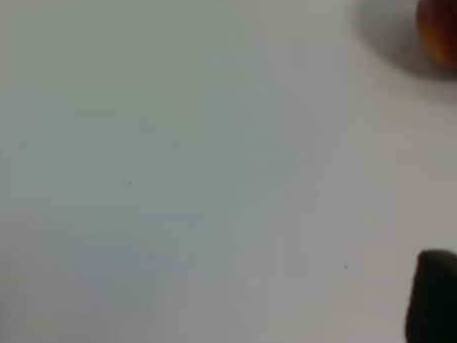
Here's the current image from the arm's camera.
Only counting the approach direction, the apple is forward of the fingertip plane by 28.7 cm.
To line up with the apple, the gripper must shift right.
